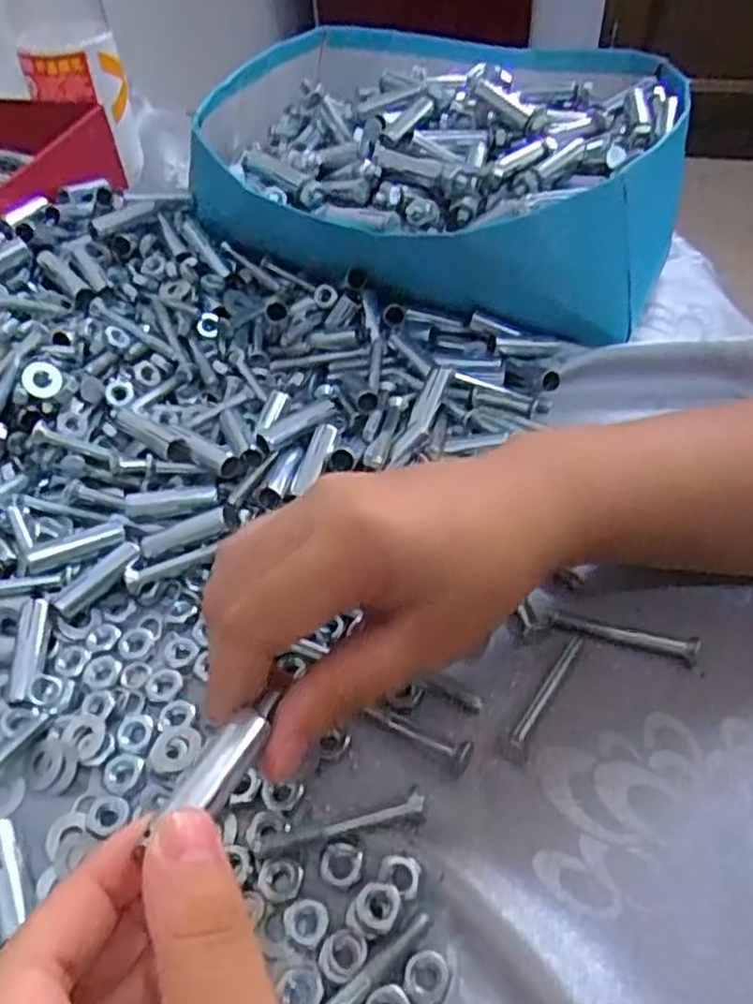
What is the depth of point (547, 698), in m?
0.266
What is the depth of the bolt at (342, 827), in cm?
23.3
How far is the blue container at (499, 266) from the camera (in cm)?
46.2
